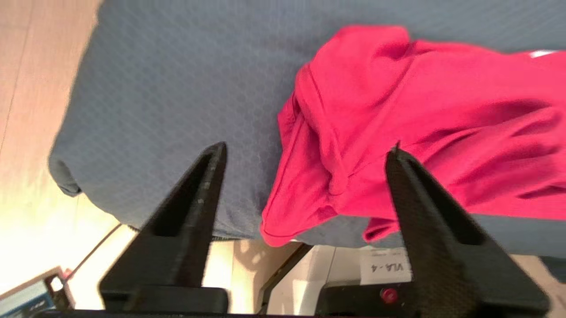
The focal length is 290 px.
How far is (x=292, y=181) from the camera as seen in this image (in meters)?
0.201

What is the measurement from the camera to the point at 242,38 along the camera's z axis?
0.214 meters

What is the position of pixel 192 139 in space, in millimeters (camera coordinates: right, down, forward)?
(-64, -18, 210)

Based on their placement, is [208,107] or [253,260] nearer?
[208,107]

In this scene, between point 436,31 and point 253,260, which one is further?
point 253,260

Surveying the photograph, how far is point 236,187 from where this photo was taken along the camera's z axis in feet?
0.734

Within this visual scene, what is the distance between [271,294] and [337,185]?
1.405ft

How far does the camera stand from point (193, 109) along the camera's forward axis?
208 millimetres

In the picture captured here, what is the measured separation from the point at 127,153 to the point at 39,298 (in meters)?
0.687

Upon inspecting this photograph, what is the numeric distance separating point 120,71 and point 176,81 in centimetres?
3.8

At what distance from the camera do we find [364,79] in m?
0.188

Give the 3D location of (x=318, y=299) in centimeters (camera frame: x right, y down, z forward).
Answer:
(6.9, 25.4, 54.5)

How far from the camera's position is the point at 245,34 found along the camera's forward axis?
0.705ft

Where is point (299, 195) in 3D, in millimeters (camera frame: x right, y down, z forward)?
(12, 22, 201)

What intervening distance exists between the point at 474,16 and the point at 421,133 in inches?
5.25

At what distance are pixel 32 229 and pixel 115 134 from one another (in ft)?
2.242

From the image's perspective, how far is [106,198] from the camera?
9.68 inches

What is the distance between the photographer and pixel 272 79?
0.707 feet

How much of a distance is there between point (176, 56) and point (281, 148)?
0.100m

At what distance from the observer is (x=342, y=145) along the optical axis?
19.7 centimetres
